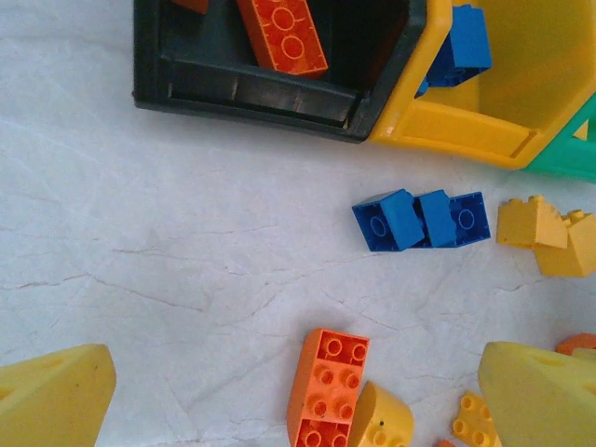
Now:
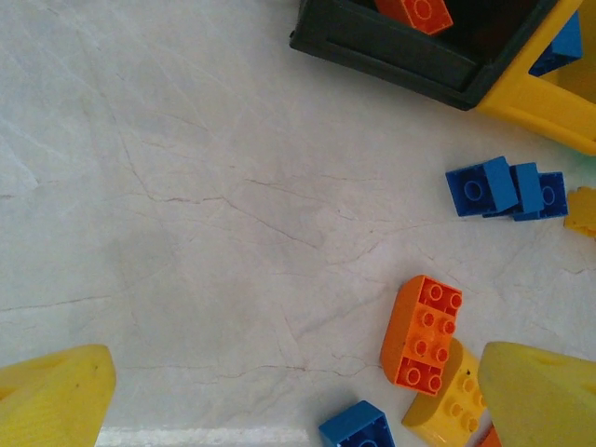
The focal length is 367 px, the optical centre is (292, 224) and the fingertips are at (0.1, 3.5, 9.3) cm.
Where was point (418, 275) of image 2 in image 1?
[318, 327]
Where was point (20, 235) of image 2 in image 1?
out of view
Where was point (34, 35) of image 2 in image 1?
out of view
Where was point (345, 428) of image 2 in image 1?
out of view
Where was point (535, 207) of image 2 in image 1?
[447, 237]
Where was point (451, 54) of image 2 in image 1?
[322, 91]
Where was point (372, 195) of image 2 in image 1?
[266, 244]
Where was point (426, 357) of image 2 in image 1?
[328, 416]
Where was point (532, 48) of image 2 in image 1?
[412, 75]
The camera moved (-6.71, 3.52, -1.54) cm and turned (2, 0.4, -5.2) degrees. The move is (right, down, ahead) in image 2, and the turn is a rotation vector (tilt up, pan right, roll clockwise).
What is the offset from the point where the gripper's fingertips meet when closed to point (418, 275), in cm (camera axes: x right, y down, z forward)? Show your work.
Match in image 1: (318, 327)
Lens distortion: small
Corrected for the turn = (318, 327) rotated by (-2, -0.4, 5.2) degrees = (306, 343)
Parallax in x = 306 - 418 = -112 px
Pixels from centre = 306 - 292 = 14 px
Depth = (focal length × move right - pixels from centre × move ahead) / parallax = (367 × (-6.71) - 14 × (-1.54)) / (-112) = (-2462.57 - (-21.56)) / (-112) = -2441.01 / (-112) = 21.8 cm
Right of the camera = (x - centre x) × depth / focal length = (418 - 292) × 21.8 / 367 = 7.5 cm
Down from the camera = (y - centre y) × depth / focal length = (275 - 224) × 21.8 / 367 = 3.0 cm
Offset = (right, down, depth) - fingertips = (7.5, 3.0, 21.8) - (0.1, 3.5, 9.3) = (7.4, -0.5, 12.5) cm
Would closing now pinch that exact spot? no
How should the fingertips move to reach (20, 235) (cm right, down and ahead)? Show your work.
Match in image 1: out of view, so can't triangulate
Estimated depth ≈ 15.7 cm
Right of the camera ≈ -11.8 cm
Down from the camera ≈ 0.5 cm
Offset = (right, down, depth) - fingertips = (-11.8, 0.5, 15.7) - (0.1, 3.5, 9.3) = (-11.9, -3.0, 6.4) cm
Would closing now pinch that exact spot? no
